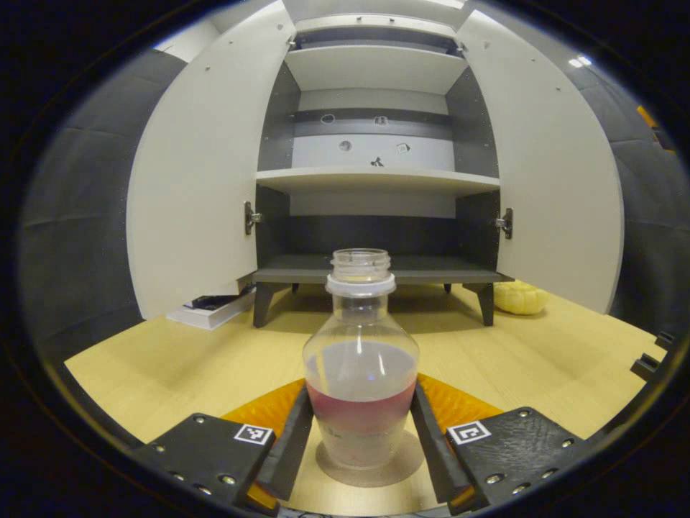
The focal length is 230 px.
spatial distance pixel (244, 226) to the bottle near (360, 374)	348mm.
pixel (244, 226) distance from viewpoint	364mm.
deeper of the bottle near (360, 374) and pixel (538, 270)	Pixel (538, 270).
